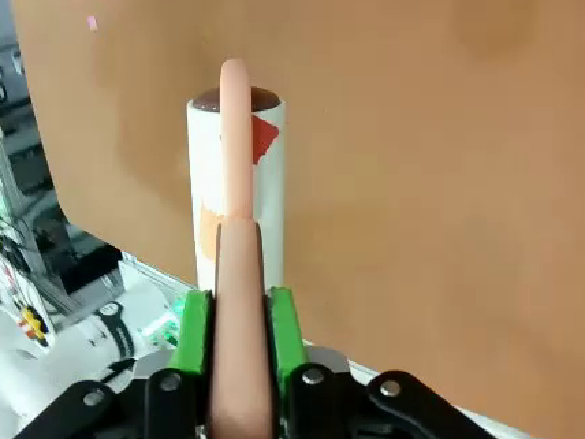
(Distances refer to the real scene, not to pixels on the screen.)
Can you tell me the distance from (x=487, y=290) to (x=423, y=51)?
0.210 metres

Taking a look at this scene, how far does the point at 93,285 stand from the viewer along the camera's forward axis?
8.290 feet

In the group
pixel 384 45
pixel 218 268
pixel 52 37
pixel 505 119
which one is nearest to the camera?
pixel 218 268

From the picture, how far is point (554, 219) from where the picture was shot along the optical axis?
349mm

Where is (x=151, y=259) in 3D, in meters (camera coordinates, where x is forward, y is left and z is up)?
(0.800, 0.234, -0.067)

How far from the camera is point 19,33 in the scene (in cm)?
84.2

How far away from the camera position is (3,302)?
2.362 m

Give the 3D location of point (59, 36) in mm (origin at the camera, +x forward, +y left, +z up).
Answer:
(736, 390, 311)

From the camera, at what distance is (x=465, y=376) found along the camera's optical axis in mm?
464

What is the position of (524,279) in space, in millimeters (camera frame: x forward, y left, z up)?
(386, -195, -51)

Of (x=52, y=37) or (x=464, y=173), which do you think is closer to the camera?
(x=464, y=173)

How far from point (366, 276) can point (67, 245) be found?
5.984ft

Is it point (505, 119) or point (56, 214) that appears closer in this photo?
point (505, 119)

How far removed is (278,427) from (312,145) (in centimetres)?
39.0

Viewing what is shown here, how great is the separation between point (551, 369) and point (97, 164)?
738 millimetres

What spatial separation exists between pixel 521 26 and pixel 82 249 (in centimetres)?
210.5

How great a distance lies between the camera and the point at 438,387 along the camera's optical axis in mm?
495

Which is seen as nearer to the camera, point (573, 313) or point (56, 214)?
point (573, 313)

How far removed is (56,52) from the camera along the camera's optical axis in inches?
29.88

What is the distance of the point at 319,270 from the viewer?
0.547 meters

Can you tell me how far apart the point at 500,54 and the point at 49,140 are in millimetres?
868

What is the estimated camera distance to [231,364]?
4.82 inches

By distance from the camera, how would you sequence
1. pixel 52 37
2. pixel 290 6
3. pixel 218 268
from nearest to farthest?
pixel 218 268, pixel 290 6, pixel 52 37
